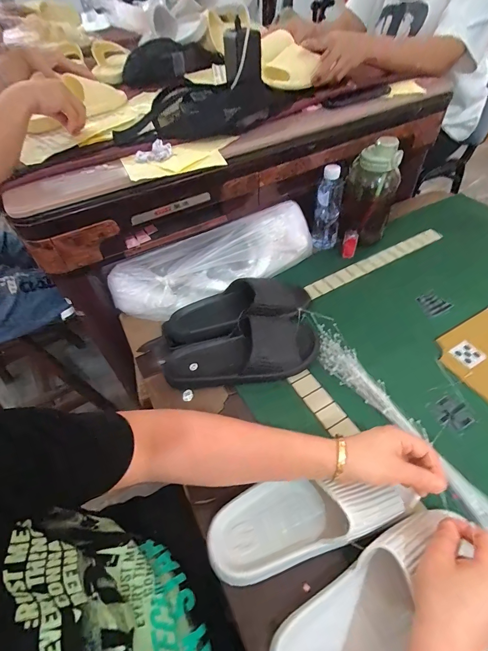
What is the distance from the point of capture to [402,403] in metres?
0.525

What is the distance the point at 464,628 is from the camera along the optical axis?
259 mm

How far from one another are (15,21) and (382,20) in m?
1.264

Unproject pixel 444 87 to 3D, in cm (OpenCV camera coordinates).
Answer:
(46.9, -55.9, 77.0)

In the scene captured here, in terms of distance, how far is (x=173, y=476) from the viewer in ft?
1.229

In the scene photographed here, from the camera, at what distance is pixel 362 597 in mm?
344

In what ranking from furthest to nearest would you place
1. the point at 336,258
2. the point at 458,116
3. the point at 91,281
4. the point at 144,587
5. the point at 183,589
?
1. the point at 458,116
2. the point at 336,258
3. the point at 91,281
4. the point at 183,589
5. the point at 144,587

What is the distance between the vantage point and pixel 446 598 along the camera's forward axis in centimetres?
27.5

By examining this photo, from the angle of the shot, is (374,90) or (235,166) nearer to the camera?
(235,166)

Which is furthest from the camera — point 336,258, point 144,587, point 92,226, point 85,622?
point 336,258

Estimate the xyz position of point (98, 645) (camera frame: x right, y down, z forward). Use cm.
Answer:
(-10.6, 23.3, 23.9)

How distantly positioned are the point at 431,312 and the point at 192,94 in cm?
64.2

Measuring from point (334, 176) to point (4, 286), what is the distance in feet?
2.425

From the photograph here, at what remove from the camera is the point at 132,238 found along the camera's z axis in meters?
0.587

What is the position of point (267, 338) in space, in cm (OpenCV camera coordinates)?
(4.0, 2.2, 54.9)

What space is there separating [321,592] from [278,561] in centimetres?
5.2

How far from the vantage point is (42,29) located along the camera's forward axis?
1.290 meters

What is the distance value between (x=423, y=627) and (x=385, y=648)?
0.077 meters

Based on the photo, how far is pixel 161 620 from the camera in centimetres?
33.6

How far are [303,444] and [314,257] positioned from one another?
50.8 cm

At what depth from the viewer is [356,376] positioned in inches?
21.16

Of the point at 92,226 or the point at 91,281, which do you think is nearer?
the point at 92,226

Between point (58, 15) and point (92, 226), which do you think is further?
point (58, 15)
